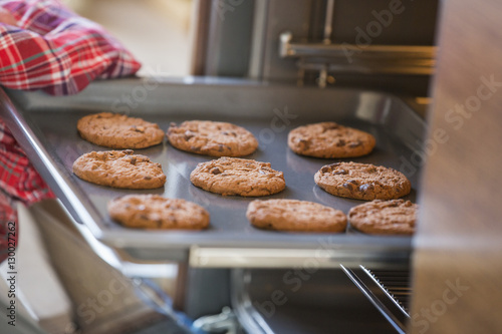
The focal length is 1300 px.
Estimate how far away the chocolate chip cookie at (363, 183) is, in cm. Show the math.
Endpoints: (314, 176), (411, 187)
Actual span ≈ 7.7 cm
Span in pixels = √((411 − 314)² + (187 − 176)²) = 98 px
Depth = focal length × actual span ÷ span in pixels = 1300 × 7.7 ÷ 98 = 102.1 cm
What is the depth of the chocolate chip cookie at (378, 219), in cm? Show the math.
Endpoints: (347, 216), (416, 217)
Actual span ≈ 5.0 cm
Span in pixels = √((416 − 347)² + (217 − 216)²) = 69 px
Depth = focal length × actual span ÷ span in pixels = 1300 × 5.0 ÷ 69 = 94.2 cm
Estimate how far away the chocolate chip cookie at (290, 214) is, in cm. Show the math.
Endpoints: (245, 213), (347, 219)
Actual span ≈ 7.3 cm
Span in pixels = √((347 − 245)² + (219 − 213)²) = 102 px
Depth = focal length × actual span ÷ span in pixels = 1300 × 7.3 ÷ 102 = 93.0 cm
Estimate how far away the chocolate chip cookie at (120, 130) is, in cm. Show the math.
Endpoints: (76, 124), (164, 138)
Actual span ≈ 7.5 cm
Span in pixels = √((164 − 76)² + (138 − 124)²) = 89 px
Depth = focal length × actual span ÷ span in pixels = 1300 × 7.5 ÷ 89 = 109.6 cm
